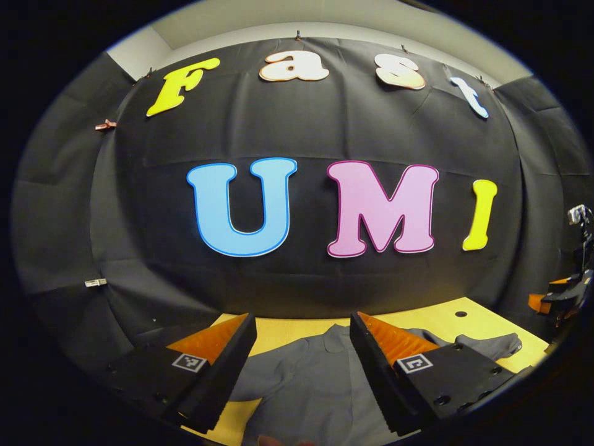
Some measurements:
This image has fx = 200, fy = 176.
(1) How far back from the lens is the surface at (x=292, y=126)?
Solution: 513mm.
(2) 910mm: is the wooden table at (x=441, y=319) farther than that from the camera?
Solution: No.
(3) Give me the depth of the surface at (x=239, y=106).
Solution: About 507mm.
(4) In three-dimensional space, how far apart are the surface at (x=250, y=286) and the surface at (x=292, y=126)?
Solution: They're about 583mm apart.
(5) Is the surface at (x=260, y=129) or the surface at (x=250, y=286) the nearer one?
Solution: The surface at (x=260, y=129) is closer to the camera.
